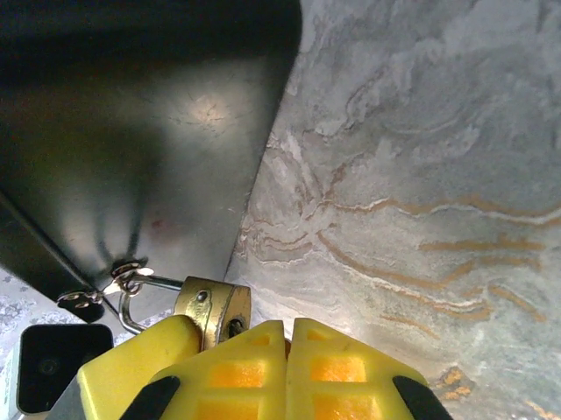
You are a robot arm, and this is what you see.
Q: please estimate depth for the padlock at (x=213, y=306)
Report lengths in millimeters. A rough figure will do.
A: approximately 109 mm
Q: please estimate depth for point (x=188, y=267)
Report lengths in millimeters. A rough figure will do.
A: approximately 173 mm
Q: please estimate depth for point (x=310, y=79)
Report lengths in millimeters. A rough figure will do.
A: approximately 82 mm
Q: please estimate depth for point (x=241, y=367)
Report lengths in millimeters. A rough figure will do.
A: approximately 72 mm
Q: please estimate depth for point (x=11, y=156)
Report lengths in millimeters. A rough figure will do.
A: approximately 63 mm
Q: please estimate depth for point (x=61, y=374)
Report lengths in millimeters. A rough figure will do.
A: approximately 158 mm
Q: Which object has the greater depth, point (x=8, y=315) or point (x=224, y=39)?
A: point (x=8, y=315)
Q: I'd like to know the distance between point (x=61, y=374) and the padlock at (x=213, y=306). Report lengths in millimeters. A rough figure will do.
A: approximately 105 mm
